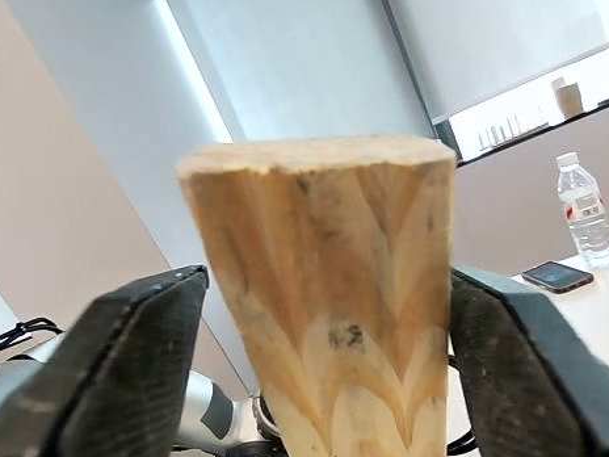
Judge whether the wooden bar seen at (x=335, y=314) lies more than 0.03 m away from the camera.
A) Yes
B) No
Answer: A
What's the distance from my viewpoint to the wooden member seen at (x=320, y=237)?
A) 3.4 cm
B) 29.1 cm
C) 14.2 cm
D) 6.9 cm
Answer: D
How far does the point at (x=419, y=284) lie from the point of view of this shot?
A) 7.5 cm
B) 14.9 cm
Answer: A
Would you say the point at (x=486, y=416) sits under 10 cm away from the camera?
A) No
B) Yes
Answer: B
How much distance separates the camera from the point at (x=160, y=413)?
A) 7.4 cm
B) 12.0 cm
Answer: A
